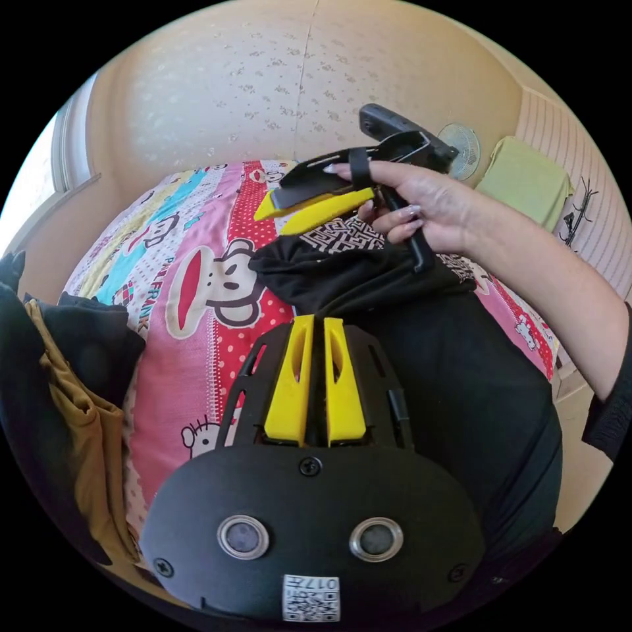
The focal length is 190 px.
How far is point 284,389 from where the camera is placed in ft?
0.250

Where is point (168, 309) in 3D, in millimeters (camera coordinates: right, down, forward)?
(-220, -20, 223)

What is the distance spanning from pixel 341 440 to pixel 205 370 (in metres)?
0.186

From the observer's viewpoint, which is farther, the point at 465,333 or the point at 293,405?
the point at 465,333

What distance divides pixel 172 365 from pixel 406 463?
24.4cm

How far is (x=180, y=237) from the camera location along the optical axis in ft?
1.104

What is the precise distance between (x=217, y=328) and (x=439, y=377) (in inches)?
11.41

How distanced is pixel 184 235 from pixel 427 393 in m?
0.547

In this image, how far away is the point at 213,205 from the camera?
0.445m

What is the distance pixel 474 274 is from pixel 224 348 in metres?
0.609

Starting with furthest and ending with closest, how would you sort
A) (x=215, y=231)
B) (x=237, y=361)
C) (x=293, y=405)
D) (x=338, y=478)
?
(x=215, y=231) → (x=237, y=361) → (x=293, y=405) → (x=338, y=478)

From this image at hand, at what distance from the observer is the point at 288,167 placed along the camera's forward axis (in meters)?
0.806

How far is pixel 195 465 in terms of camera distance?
4.1cm

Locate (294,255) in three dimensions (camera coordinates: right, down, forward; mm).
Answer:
(-37, -108, 288)

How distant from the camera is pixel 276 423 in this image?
63 mm

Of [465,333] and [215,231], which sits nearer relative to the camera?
[465,333]

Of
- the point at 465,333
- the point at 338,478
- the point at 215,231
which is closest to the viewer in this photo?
the point at 338,478

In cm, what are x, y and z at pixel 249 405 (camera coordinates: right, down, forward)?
(-2.8, 3.3, 6.8)

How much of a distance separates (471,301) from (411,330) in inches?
8.07

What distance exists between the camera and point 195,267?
27.8 cm

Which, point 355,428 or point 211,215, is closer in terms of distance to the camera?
point 355,428

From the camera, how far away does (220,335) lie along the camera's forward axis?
21.3cm

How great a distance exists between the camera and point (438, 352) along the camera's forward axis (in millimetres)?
223
